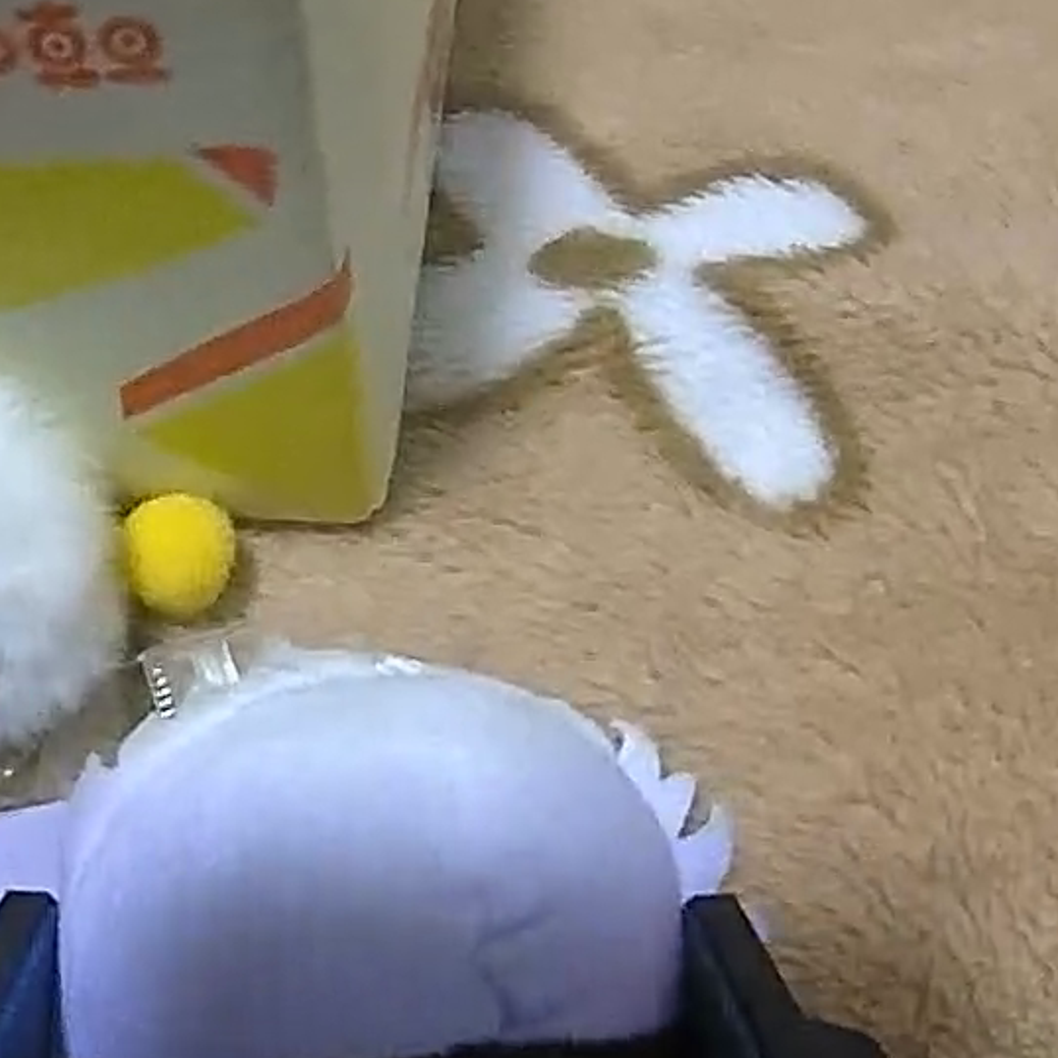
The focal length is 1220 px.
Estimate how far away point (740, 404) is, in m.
0.17
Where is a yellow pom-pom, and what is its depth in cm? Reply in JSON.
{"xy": [181, 553], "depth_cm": 15.5}
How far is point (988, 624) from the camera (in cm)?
15.5
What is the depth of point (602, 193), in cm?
19.2
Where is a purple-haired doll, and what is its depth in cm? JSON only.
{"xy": [358, 858], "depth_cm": 9.3}
